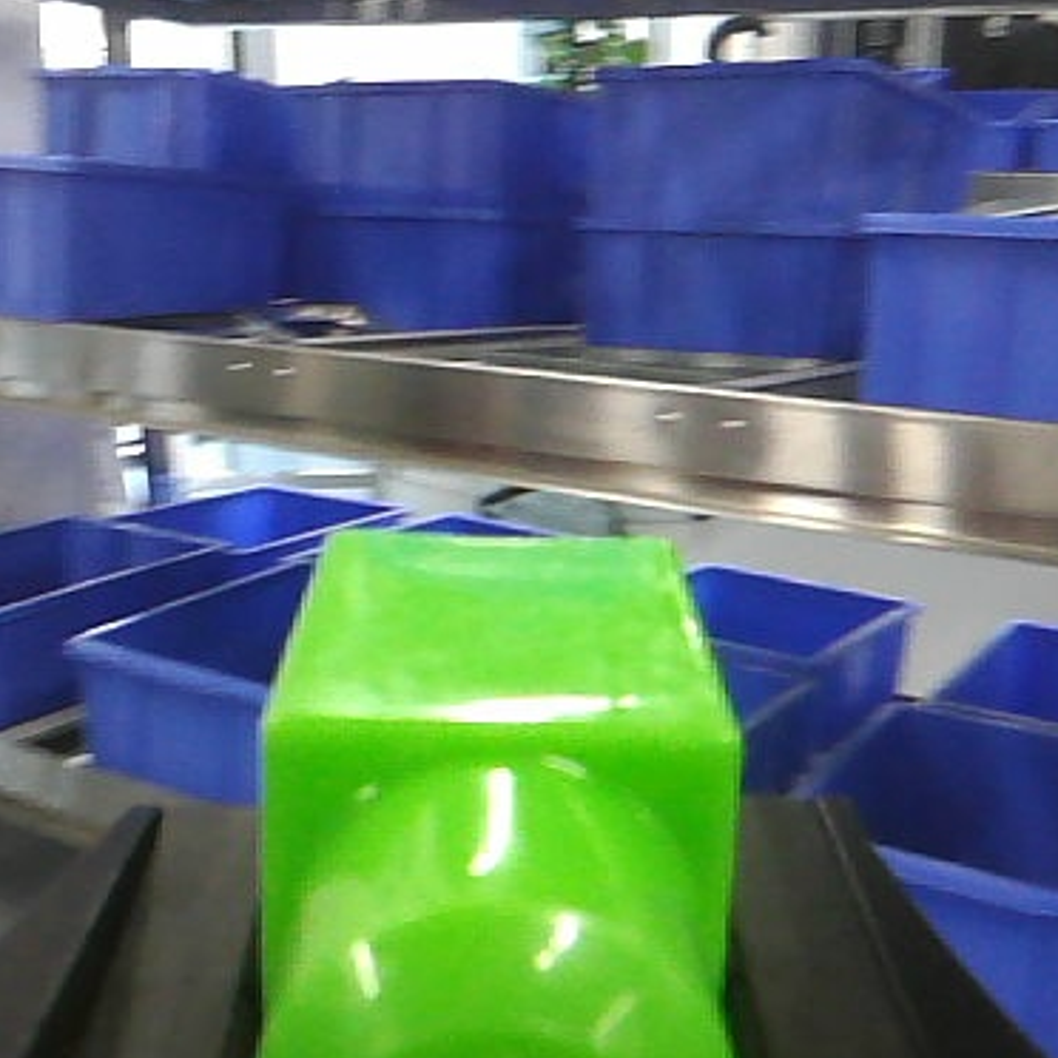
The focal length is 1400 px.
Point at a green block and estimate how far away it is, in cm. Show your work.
Pixel: (487, 732)
Edge pixels: (260, 882), (732, 890)
Span in the image = sqrt((732 - 260)^2 + (890 - 882)^2) = 472 px
Real span ≈ 3.2 cm
Depth = focal length * real span / span in the image = 1400 * 3.2 / 472 = 9.5 cm
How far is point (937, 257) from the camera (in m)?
1.094
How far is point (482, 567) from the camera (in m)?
0.118
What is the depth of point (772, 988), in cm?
9.2
